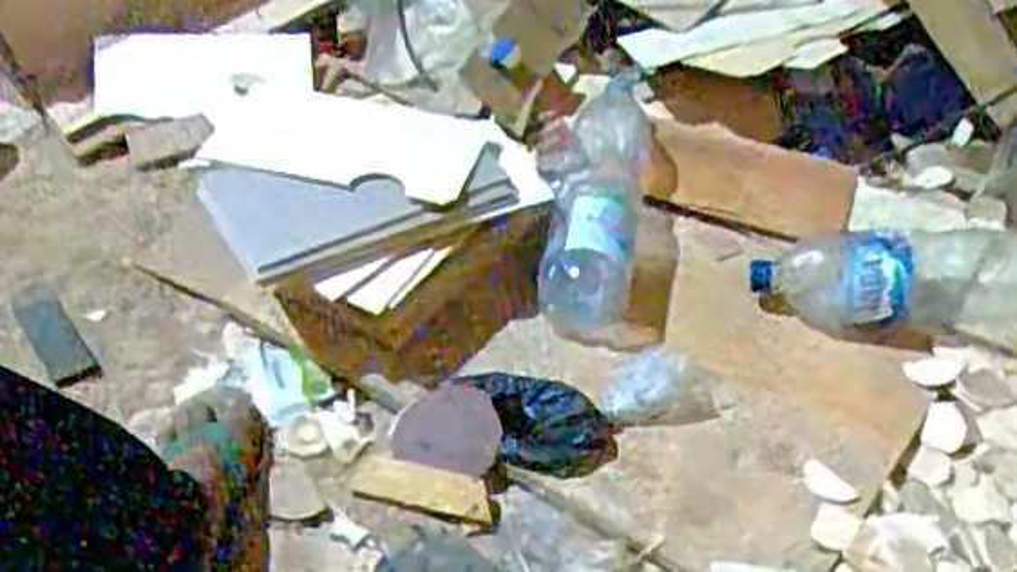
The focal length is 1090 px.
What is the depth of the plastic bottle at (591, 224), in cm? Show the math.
Endpoints: (611, 79), (609, 345)
Actual size ≈ 27.5 cm
Apparent size = √((611 - 609)² + (345 - 79)²) = 266 px
Distance from the camera = focal length · actual size / apparent size = 1090 · 27.5 / 266 = 112.7 cm
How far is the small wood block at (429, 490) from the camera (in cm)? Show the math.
Endpoints: (351, 473), (491, 507)
Actual size ≈ 12.1 cm
Apparent size = √((491 - 351)² + (507 - 473)²) = 144 px
Distance from the camera = focal length · actual size / apparent size = 1090 · 12.1 / 144 = 91.6 cm
